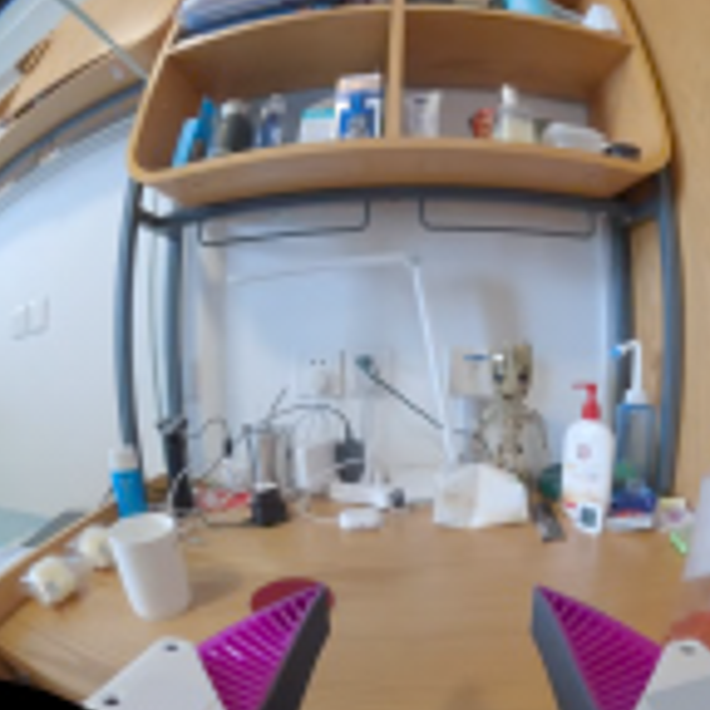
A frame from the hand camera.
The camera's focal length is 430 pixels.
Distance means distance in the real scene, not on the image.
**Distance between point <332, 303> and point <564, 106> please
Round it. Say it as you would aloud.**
Twenty-five inches

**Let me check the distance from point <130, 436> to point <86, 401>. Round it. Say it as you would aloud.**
Fifteen inches

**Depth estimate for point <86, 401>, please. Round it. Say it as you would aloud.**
Thirty-four inches

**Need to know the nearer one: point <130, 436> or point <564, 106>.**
Point <130, 436>

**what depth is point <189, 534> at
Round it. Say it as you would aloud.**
Twenty-two inches

